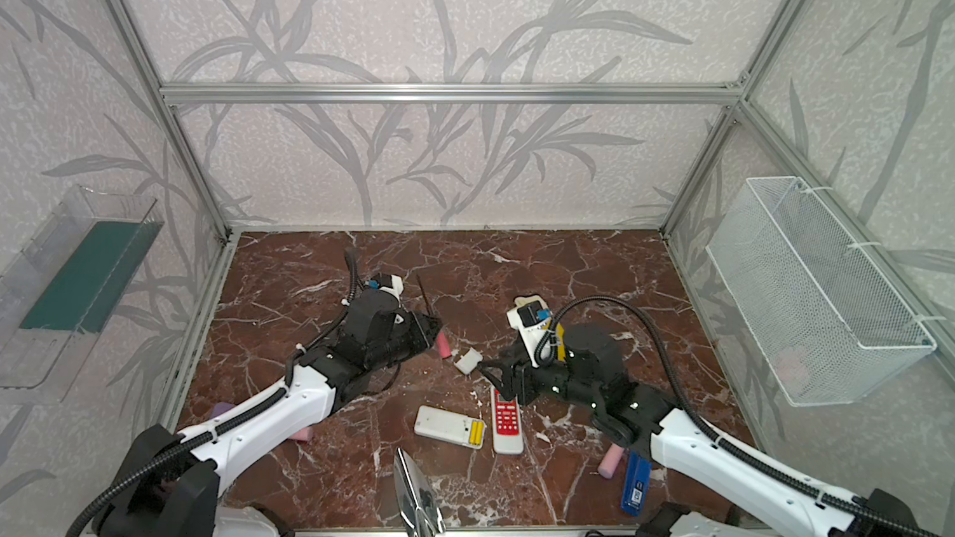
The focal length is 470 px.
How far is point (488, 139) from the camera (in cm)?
109.2
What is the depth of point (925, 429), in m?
0.64
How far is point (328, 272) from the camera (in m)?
1.16
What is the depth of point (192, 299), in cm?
115.2
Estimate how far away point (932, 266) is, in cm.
64.1
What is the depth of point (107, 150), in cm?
85.1
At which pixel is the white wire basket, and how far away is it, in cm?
(826, 321), 64.8 cm
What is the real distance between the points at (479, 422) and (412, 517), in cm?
20.9
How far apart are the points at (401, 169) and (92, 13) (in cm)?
65.3
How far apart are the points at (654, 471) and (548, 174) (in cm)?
69.3
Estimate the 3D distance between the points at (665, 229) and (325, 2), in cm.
100.6
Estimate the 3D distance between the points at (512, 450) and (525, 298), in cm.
35.5
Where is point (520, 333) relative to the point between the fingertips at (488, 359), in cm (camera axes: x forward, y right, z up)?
-8.4, 3.8, 5.4
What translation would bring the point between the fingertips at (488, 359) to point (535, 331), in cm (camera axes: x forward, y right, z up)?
-8.7, 6.0, 5.9
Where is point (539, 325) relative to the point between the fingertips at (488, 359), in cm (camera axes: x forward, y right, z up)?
-9.5, 6.3, 6.8
